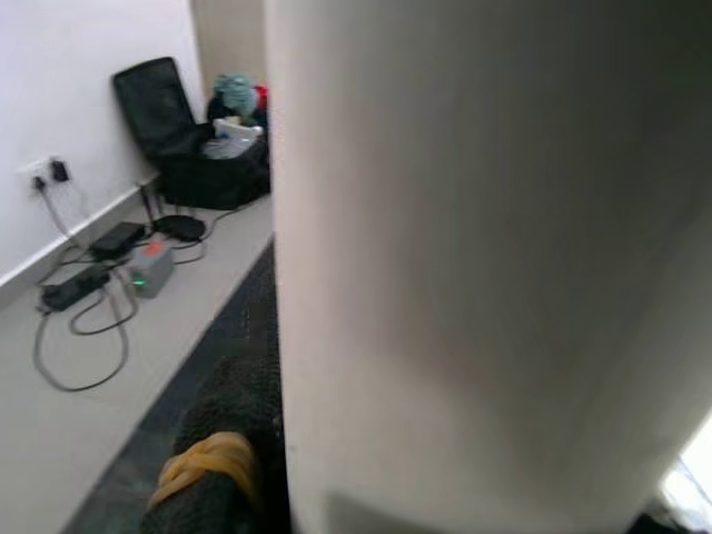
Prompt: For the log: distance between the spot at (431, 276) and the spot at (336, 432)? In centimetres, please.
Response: 2.7

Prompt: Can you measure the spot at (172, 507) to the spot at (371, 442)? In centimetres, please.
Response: 2.9

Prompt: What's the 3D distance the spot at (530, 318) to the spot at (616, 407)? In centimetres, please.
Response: 1.6

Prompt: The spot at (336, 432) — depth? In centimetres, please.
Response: 6.2

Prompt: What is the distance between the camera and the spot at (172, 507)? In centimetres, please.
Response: 6.2

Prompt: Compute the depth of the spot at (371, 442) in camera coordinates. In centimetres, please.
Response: 6.0

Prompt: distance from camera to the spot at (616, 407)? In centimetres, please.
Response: 5.2

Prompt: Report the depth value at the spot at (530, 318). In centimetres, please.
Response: 4.9

